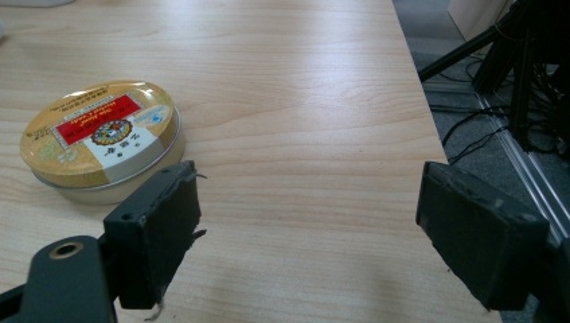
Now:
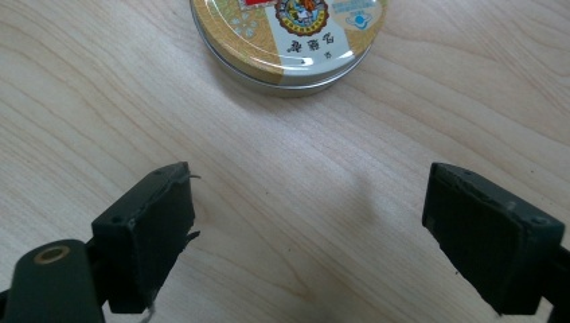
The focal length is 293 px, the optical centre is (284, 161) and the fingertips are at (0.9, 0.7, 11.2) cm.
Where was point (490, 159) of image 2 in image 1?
[324, 159]
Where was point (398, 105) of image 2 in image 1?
[232, 161]
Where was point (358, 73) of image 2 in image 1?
[190, 156]
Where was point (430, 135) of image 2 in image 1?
[267, 166]
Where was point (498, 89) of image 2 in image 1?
[301, 119]
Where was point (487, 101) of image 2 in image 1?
[298, 129]
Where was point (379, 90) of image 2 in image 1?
[212, 159]
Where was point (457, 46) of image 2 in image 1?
[258, 112]
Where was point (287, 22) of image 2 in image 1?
[101, 141]
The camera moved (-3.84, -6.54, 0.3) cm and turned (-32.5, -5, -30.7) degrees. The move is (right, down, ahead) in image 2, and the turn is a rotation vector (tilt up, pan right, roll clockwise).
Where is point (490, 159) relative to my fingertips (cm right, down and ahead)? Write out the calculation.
Same point in image 1: (324, 159)
Lens distortion: small
Without the rotation = (324, 159) rotated by (32.5, 5, 30.7) degrees = (403, 15)
Shift in y = 15 - 159 = -144 px
Pixels from centre = 15 - 161 = -146 px
Depth = (focal length * move down - pixels from centre * move ahead) / shift = (293 * (-6.54) - (-146) * 0.3) / (-144) = (-1916.22 - (-43.8)) / (-144) = -1872.42 / (-144) = 13.0 cm
Right of the camera = (x - centre x) * depth / focal length = (490 - 284) * 13.0 / 293 = 9.1 cm
Down from the camera = (y - centre y) * depth / focal length = (159 - 161) * 13.0 / 293 = -0.1 cm
Offset = (right, down, depth) - fingertips = (9.1, -0.1, 13.0) - (0.9, 0.7, 11.2) = (8.2, -0.8, 1.8) cm
If I closed now, would that point be between the fingertips? no
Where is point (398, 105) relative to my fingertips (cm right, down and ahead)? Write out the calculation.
Same point in image 1: (232, 161)
Lens distortion: small
Without the rotation = (232, 161) rotated by (32.5, 5, 30.7) degrees = (309, -43)
Shift in y = -43 - 105 = -148 px
Pixels from centre = -43 - 161 = -204 px
Depth = (focal length * move down - pixels from centre * move ahead) / shift = (293 * (-6.54) - (-204) * 0.3) / (-148) = (-1916.22 - (-61.2)) / (-148) = -1855.02 / (-148) = 12.5 cm
Right of the camera = (x - centre x) * depth / focal length = (398 - 284) * 12.5 / 293 = 4.9 cm
Down from the camera = (y - centre y) * depth / focal length = (105 - 161) * 12.5 / 293 = -2.4 cm
Offset = (right, down, depth) - fingertips = (4.9, -2.4, 12.5) - (0.9, 0.7, 11.2) = (4.0, -3.1, 1.3) cm
If I closed now, would that point be between the fingertips? no
